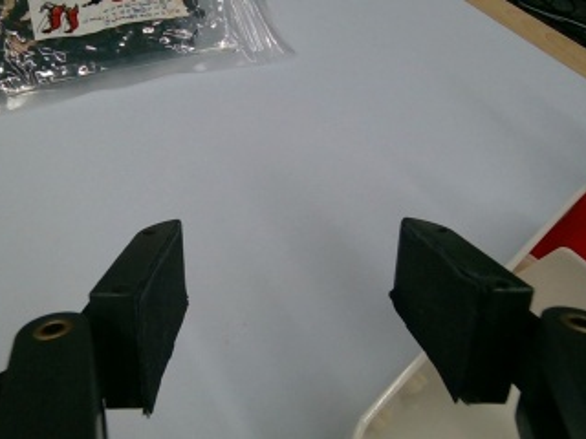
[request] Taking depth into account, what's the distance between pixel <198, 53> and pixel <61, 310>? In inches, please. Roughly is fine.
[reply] 9 in
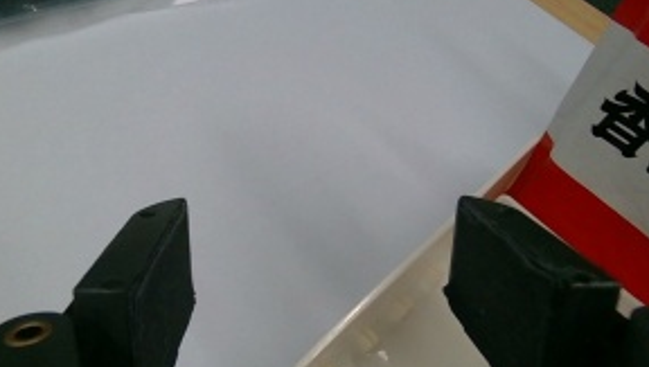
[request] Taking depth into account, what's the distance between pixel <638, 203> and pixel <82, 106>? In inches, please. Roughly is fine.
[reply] 12 in
